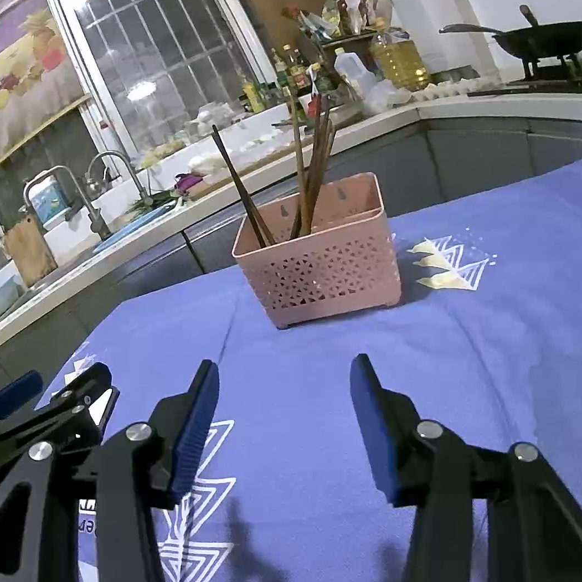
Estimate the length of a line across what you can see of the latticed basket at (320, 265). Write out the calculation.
Real span ≈ 15.8 cm
Opposite edges: (242, 273), (391, 235)
Apparent span = √((391 - 242)² + (273 - 235)²) = 154 px
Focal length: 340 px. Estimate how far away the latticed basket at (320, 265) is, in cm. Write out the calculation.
Distance = focal length · real span / apparent span = 340 · 15.8 / 154 = 34.9 cm
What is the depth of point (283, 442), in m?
0.27
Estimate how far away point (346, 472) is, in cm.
22.2
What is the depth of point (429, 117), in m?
0.83
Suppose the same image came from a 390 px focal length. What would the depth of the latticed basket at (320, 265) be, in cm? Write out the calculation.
Distance = focal length · real span / apparent span = 390 · 15.8 / 154 = 40.0 cm
